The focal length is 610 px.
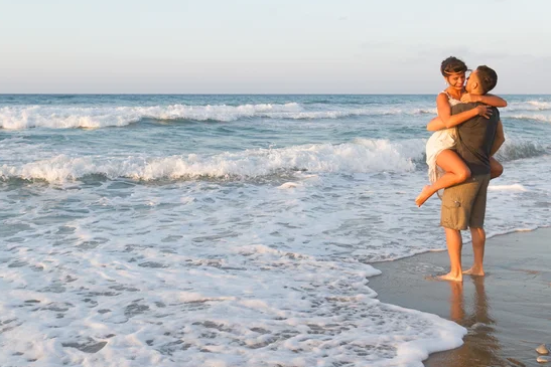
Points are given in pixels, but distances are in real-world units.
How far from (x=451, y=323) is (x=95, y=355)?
2.35 m

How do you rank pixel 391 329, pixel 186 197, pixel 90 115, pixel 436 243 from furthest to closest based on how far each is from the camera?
pixel 90 115, pixel 186 197, pixel 436 243, pixel 391 329

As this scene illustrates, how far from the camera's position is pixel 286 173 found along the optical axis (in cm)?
1200

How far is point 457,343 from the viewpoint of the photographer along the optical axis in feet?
12.5

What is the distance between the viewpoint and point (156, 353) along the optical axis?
12.2 ft

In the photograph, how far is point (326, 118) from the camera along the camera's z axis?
3112cm

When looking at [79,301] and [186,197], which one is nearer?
[79,301]

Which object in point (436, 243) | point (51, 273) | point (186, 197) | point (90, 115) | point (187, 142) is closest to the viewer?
point (51, 273)

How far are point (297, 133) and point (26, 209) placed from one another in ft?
45.8

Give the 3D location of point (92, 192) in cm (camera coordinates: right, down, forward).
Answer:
(-297, 15, 994)

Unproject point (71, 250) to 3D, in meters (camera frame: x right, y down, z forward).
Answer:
(-2.08, 0.69, 6.22)

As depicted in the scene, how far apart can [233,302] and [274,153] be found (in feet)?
31.1

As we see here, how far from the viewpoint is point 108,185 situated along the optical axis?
34.8 ft

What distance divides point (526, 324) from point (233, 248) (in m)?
3.09

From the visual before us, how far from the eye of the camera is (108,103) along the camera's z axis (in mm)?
47490

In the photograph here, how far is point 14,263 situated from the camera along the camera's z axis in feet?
18.8

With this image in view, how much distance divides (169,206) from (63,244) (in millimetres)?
2405

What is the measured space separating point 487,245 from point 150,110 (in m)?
21.9

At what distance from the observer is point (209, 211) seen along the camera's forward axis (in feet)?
27.5

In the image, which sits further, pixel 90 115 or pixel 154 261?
pixel 90 115

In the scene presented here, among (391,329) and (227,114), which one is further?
(227,114)

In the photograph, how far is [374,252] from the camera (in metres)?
6.22

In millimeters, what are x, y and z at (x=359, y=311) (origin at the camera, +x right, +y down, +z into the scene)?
(614, 939, 4475)
